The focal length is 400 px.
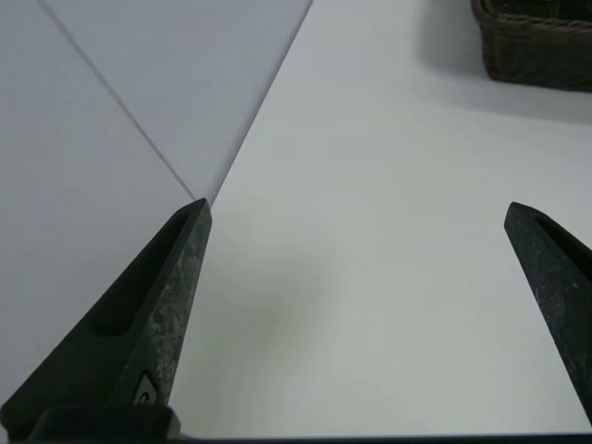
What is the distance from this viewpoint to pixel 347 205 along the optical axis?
15.94 inches

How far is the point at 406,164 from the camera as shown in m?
0.415

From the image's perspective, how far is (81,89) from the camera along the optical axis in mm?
377

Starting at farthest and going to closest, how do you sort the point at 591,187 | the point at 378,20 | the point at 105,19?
the point at 378,20 → the point at 105,19 → the point at 591,187

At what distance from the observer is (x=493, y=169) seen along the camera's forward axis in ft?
1.278

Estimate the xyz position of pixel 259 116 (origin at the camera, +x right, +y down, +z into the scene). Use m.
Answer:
(-0.043, -0.129, 0.493)

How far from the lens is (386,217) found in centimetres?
38.8

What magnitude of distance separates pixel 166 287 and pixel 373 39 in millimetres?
523

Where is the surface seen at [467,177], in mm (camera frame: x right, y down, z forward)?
(176, -46, 392)

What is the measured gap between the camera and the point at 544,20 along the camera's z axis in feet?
1.130

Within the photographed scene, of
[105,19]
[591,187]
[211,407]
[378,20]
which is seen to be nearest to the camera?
[211,407]

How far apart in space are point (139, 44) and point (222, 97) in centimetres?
9.2

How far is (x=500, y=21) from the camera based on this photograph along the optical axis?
0.353 m

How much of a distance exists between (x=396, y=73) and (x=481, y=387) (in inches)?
14.40

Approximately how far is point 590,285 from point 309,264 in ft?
1.006

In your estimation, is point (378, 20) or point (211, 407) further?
point (378, 20)

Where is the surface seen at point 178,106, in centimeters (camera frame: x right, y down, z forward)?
(-11.5, -11.4, 40.4)

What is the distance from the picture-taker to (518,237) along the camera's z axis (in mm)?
111

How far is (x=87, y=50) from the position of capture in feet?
1.262

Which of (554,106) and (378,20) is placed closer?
(554,106)

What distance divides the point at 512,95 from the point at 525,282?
226 mm

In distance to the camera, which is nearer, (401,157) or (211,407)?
(211,407)

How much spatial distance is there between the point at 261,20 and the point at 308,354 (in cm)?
37.8
